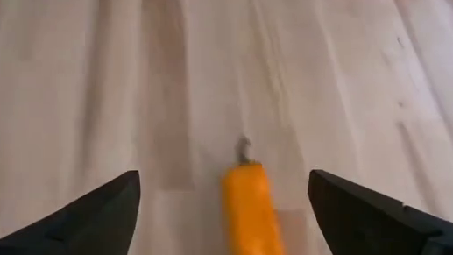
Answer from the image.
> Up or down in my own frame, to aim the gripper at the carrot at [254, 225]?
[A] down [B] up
A
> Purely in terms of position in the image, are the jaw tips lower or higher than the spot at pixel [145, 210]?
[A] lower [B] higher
B
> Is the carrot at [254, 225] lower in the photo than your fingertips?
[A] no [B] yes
B
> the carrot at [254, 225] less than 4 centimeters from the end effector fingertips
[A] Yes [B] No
B
